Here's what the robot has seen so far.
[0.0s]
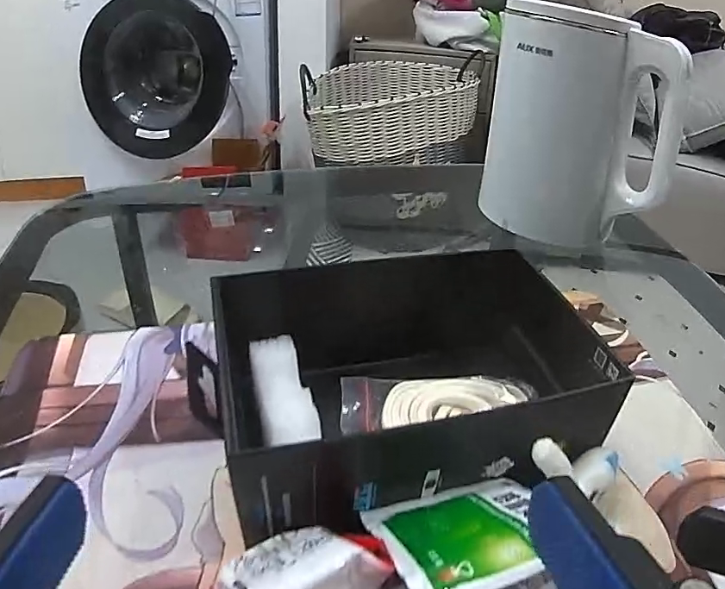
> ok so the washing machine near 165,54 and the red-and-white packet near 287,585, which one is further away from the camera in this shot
the washing machine
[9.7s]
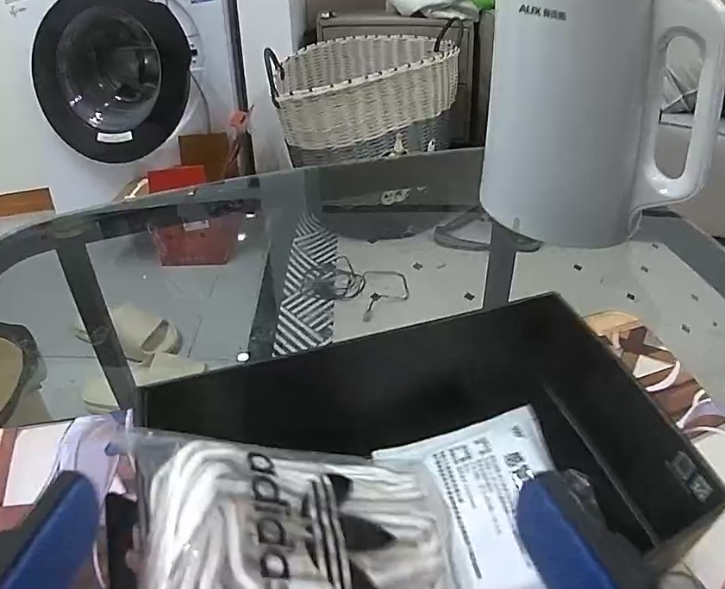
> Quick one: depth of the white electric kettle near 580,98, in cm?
34.2 centimetres
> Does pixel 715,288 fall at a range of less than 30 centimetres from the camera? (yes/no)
no
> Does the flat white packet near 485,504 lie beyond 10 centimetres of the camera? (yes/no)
yes
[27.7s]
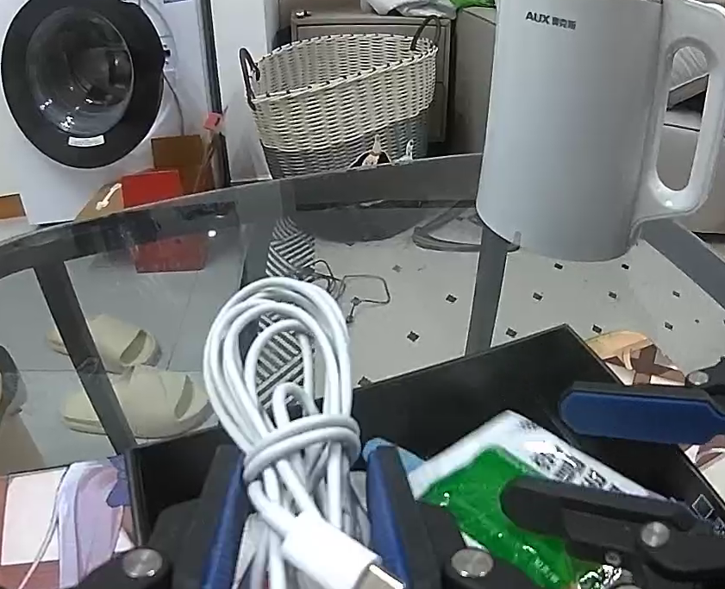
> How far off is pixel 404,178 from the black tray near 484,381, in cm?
35.4 centimetres
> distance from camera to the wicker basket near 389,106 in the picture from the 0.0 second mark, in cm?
112.2 centimetres
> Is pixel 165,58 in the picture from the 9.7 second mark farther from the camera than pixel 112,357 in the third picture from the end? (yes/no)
yes
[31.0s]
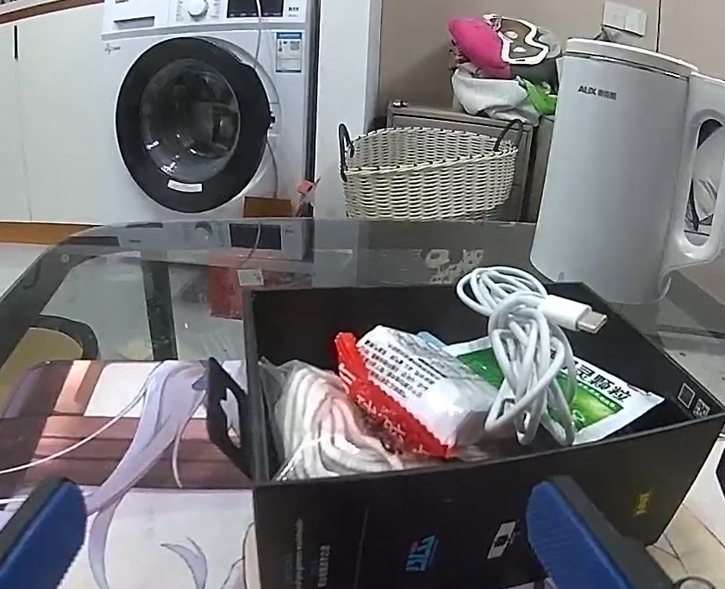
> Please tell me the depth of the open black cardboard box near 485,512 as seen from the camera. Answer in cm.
15.1 centimetres
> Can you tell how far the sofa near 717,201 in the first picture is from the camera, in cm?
120.1 centimetres
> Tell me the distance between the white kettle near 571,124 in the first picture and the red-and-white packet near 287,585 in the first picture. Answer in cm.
42.9 centimetres
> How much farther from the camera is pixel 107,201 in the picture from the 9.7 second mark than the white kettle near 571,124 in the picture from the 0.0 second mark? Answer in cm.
93.6 centimetres
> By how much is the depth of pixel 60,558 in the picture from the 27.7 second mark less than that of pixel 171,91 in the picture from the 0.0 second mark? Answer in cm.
122.5 centimetres
